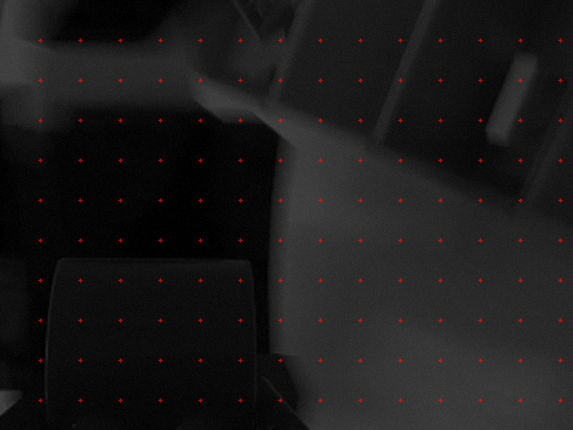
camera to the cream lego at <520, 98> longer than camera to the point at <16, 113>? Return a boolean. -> True
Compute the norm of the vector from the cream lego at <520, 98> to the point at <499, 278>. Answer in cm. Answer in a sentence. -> The real-world distance between the cream lego at <520, 98> and the point at <499, 278> is approximately 8.9 cm.
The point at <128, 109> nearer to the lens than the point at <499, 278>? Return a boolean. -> True
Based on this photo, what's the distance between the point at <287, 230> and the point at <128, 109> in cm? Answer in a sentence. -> Going straight from the point at <287, 230> to the point at <128, 109> covers 24.9 cm.
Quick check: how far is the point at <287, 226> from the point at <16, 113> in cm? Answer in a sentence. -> A string stretched from the point at <287, 226> to the point at <16, 113> would measure 27.0 cm.
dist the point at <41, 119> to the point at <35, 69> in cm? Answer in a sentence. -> The vector from the point at <41, 119> to the point at <35, 69> has a length of 1.3 cm.
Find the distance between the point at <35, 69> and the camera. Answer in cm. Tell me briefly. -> The camera depth at the point at <35, 69> is 20.5 cm.
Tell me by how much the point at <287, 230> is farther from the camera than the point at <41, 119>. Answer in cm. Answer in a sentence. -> The camera's distance to the point at <287, 230> is greater than its distance to the point at <41, 119> by 25.4 cm.
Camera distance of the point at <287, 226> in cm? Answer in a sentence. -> Relative to the camera, the point at <287, 226> sits at a depth of 46.2 cm.
